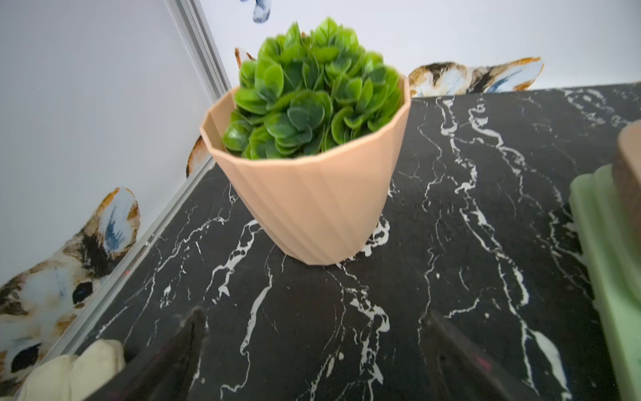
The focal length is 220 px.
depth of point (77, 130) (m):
0.262
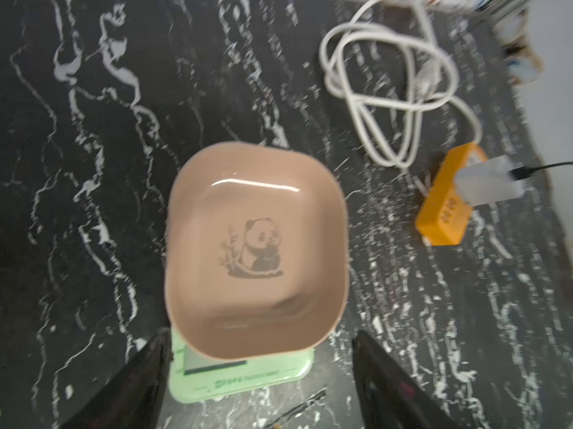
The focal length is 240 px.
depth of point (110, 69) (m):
0.207
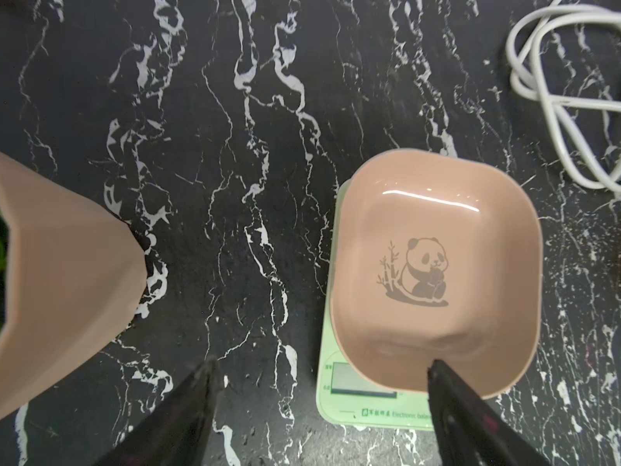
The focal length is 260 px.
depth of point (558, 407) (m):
0.233
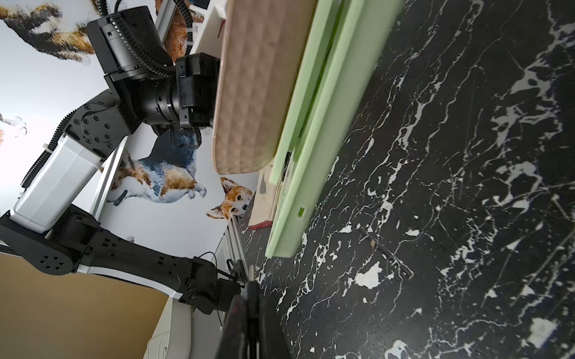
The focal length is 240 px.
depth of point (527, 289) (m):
0.209
